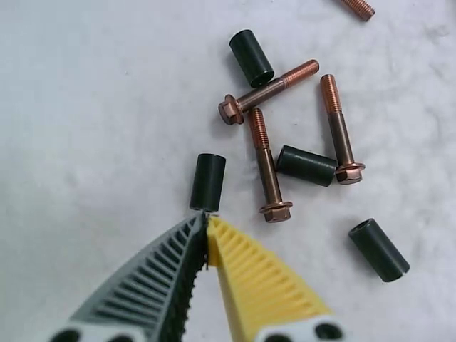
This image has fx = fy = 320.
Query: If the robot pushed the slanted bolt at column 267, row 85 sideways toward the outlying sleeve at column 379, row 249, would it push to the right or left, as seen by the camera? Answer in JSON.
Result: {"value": "right"}
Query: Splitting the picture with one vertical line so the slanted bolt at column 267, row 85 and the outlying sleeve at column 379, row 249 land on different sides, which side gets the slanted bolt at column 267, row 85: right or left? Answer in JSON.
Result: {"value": "left"}
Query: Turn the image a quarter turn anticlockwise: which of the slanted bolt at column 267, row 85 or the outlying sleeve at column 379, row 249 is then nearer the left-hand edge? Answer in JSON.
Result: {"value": "the slanted bolt"}
